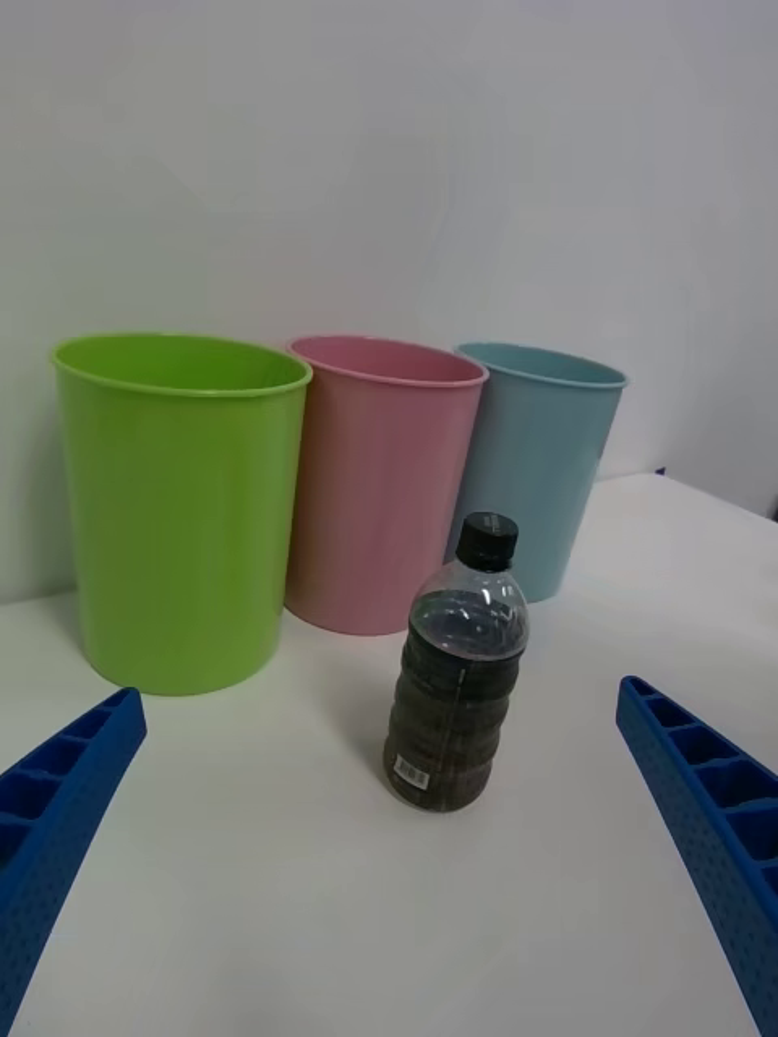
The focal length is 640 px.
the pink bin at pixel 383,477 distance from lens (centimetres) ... 48.1
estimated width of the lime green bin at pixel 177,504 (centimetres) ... 14.6
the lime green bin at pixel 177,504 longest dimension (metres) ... 0.269
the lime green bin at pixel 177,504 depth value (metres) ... 0.384
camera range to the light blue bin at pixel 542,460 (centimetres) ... 56.2
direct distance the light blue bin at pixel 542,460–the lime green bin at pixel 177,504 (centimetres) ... 32.0
